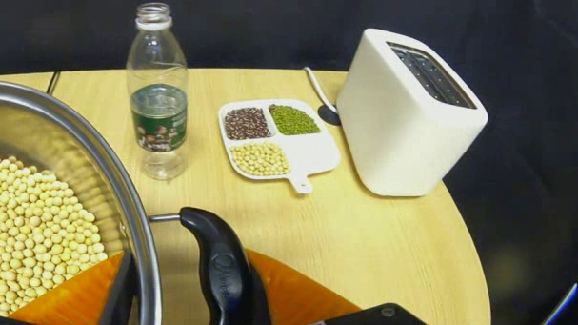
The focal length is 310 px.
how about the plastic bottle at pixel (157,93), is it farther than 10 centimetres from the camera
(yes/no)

yes

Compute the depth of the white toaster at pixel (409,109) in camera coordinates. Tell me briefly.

Looks like 32.0 centimetres.

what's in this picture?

a light wooden table with a clear bottle, a white divided tray of beans, a white toaster and a metal bowl of pale round beans, with orange and black gripper parts at the bottom.

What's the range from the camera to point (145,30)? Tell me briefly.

Looks like 20.9 centimetres.

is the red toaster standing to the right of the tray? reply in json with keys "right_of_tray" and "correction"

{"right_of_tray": true, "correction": "the toaster is white, not red"}

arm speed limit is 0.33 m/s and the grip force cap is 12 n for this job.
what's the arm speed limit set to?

the arm speed limit is 0.33 m/s.

